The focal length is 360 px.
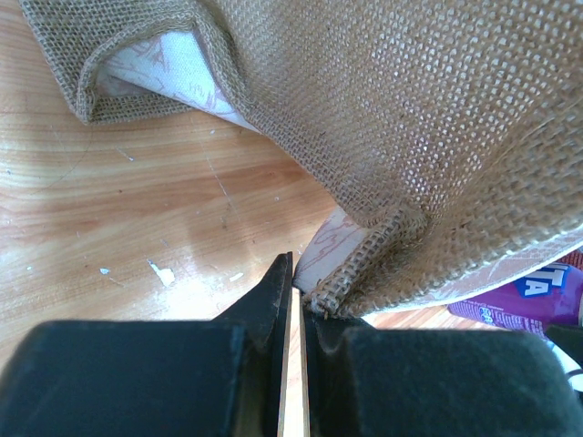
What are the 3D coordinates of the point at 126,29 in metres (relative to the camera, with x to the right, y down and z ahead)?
(-0.070, -0.078, 0.143)

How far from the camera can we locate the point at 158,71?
157mm

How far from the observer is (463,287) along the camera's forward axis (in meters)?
0.090

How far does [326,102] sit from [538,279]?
255mm

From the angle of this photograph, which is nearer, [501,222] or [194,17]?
[501,222]

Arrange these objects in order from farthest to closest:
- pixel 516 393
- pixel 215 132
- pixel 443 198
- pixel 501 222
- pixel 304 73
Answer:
pixel 215 132, pixel 304 73, pixel 443 198, pixel 501 222, pixel 516 393

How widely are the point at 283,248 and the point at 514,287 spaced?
0.206 meters

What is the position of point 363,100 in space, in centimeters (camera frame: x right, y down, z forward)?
(2.3, -4.2, 12.2)

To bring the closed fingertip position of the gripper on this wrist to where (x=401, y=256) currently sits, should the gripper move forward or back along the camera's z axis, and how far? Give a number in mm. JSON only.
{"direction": "back", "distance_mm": 43}

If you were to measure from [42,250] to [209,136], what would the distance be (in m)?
0.094

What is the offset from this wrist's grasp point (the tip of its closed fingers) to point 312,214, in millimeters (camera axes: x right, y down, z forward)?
(11, -23, 92)

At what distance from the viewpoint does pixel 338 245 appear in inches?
4.95

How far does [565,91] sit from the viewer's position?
0.081 m

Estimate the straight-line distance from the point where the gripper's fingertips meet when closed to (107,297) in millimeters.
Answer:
91

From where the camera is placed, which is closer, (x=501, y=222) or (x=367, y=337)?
(x=367, y=337)

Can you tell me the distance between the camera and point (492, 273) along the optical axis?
0.290 ft

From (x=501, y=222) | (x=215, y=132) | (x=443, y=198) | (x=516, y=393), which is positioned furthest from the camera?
(x=215, y=132)

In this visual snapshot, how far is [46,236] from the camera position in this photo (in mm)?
149

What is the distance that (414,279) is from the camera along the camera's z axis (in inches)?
3.62

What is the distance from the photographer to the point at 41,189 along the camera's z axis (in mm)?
147

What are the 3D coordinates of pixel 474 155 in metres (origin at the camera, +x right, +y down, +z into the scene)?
(0.050, -0.019, 0.100)

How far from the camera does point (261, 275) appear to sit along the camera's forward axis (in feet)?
0.718

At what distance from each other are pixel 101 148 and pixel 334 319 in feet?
0.445

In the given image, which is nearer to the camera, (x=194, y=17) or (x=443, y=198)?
(x=443, y=198)

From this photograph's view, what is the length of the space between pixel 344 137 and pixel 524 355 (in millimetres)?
109

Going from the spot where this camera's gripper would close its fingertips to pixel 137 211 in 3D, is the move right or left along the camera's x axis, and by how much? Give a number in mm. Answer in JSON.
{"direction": "left", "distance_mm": 77}
